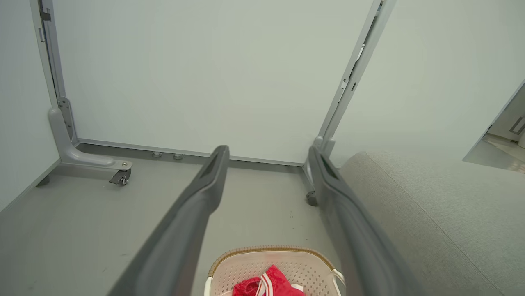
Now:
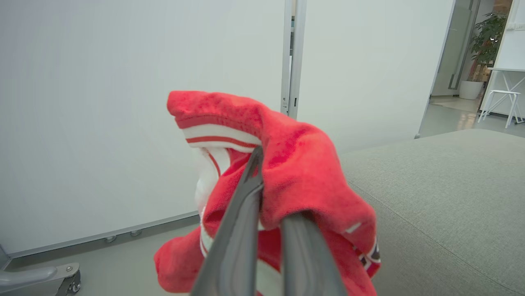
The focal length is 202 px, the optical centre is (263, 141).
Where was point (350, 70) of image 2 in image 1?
[420, 73]
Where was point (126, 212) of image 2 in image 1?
[178, 136]
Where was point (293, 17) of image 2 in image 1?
[381, 2]
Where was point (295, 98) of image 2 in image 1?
[355, 82]
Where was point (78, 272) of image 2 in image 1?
[129, 169]
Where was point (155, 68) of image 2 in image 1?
[243, 15]
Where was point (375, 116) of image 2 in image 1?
[426, 127]
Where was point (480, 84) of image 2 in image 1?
out of view
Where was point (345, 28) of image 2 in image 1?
[432, 28]
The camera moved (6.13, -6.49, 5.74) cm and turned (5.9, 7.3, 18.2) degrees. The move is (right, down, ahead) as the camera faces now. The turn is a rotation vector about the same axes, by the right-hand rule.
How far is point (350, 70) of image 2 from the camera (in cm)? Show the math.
In image 1: (420, 73)
Lens distortion: small
Corrected for the turn = (420, 73) rotated by (-5.9, -7.3, -18.2) degrees = (356, 63)
Shift in y = 63 - 70 = -7 px, too small to triangulate
Depth ≈ 87.6 cm
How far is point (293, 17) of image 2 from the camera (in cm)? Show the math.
In image 1: (381, 2)
Lens distortion: too large to triangulate
Depth ≈ 70.9 cm
